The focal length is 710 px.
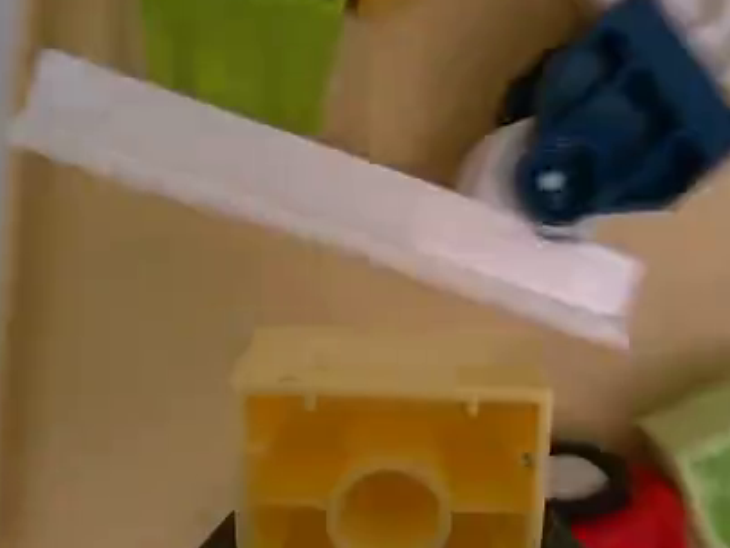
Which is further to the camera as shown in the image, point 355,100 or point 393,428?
point 355,100

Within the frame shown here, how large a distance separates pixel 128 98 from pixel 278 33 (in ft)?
0.087

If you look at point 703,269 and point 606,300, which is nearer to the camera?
point 606,300

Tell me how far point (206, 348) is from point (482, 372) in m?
0.087

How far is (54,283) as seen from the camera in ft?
0.491

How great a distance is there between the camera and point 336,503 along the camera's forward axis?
7.9 centimetres

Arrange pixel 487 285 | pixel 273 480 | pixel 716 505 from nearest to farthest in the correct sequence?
1. pixel 273 480
2. pixel 487 285
3. pixel 716 505

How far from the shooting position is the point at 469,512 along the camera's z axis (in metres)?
0.083

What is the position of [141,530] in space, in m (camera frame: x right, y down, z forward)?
(-0.052, 0.060, 0.164)

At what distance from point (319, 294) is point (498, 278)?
53 mm

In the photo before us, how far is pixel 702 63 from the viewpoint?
4.42 inches

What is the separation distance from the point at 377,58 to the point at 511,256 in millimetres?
56

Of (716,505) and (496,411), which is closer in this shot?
(496,411)

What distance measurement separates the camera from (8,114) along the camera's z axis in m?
0.147

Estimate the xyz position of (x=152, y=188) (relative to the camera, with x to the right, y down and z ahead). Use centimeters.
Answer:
(-3.1, -1.3, 10.5)

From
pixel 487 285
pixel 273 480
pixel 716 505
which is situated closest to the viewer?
pixel 273 480

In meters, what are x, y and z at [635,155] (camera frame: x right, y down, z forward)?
(0.044, -0.019, 0.115)

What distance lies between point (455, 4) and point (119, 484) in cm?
12.8

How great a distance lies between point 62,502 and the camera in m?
0.162

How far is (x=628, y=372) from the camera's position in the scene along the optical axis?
0.158 meters

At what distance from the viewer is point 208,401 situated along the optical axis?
157 mm

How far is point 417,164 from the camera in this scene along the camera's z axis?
147mm

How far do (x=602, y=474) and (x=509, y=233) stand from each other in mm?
65
